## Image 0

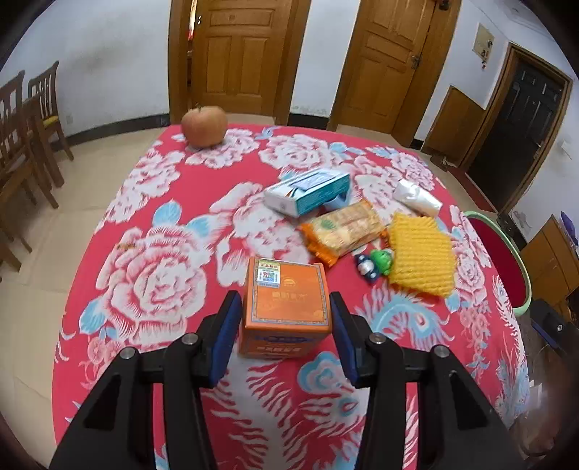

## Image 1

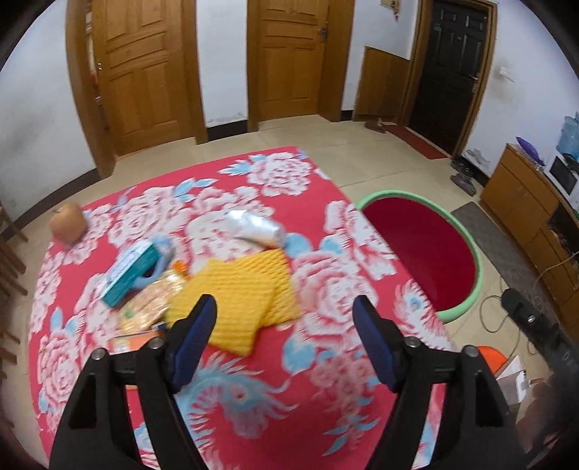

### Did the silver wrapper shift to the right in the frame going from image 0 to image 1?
no

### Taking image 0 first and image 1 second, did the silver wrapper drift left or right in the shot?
left

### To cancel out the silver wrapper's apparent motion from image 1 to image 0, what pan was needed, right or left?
right

